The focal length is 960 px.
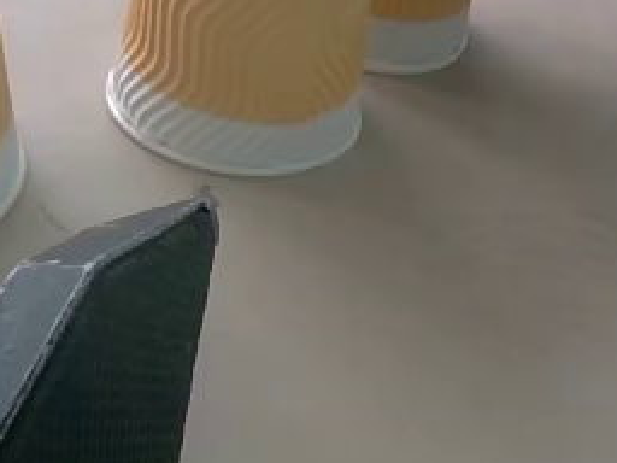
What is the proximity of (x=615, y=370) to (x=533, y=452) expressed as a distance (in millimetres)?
38

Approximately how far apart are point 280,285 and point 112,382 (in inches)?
6.31

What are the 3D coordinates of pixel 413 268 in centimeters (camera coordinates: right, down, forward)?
(2.8, 1.0, 25.0)

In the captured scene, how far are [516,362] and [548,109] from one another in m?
0.118

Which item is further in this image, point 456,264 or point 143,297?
point 456,264

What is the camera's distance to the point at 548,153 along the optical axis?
300mm

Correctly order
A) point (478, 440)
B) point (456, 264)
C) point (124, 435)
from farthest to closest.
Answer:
point (456, 264) → point (478, 440) → point (124, 435)

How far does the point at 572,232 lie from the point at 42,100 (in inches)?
6.05

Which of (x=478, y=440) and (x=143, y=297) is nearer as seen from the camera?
(x=143, y=297)

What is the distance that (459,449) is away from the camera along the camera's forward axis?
210 millimetres

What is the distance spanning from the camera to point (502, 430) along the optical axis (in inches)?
8.51

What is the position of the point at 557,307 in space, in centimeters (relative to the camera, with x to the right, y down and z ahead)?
(6.6, 2.0, 24.9)

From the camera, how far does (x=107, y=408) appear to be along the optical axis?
77mm

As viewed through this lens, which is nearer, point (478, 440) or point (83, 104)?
point (478, 440)

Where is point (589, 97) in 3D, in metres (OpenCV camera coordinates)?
(0.099, -0.047, 0.328)

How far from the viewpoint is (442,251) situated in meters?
0.257

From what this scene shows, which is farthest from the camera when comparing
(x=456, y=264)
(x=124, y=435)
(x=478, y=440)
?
(x=456, y=264)

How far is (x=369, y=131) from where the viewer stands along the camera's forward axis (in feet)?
0.955

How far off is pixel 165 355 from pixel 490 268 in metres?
0.177

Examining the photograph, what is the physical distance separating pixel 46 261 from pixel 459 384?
0.158m

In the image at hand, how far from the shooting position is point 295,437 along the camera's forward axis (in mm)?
206

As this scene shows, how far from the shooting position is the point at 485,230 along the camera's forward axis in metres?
0.266

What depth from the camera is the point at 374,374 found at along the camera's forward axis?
22.2 cm
